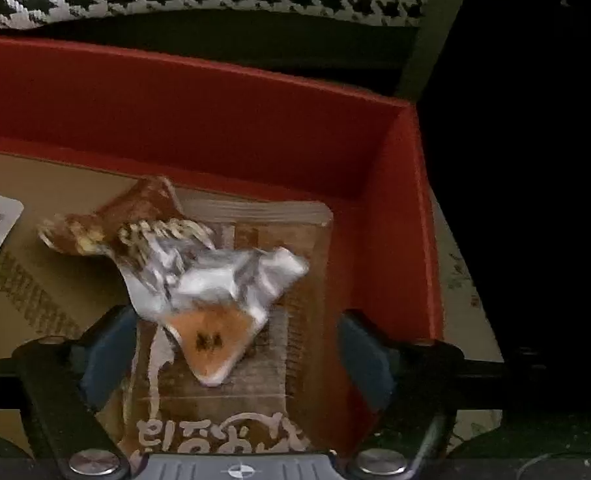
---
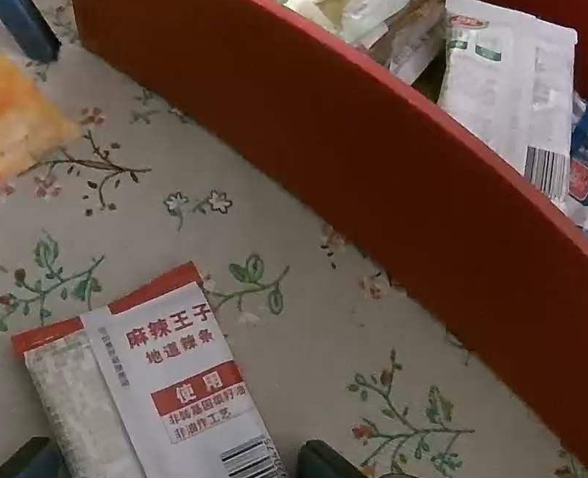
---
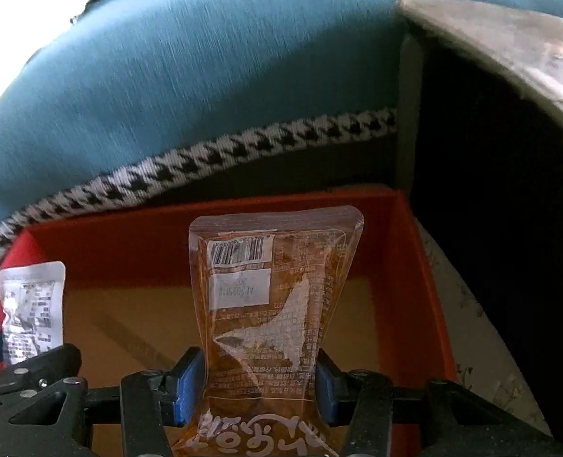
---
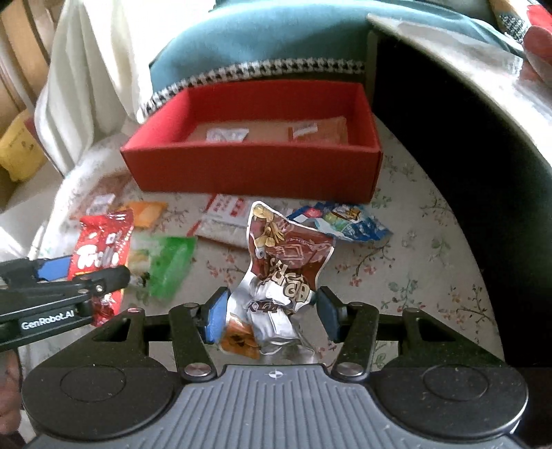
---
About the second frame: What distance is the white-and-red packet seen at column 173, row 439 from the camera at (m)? 0.141
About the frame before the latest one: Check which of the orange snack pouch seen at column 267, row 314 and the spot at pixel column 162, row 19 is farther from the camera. spot at pixel column 162, row 19
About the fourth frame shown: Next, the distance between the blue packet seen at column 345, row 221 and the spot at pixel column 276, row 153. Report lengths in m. 0.088
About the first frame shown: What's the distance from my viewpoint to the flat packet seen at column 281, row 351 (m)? 0.174
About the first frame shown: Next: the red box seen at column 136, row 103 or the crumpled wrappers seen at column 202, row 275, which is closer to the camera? crumpled wrappers
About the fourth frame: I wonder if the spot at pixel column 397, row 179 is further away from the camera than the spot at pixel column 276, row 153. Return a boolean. True
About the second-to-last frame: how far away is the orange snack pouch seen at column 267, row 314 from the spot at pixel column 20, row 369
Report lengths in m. 0.116
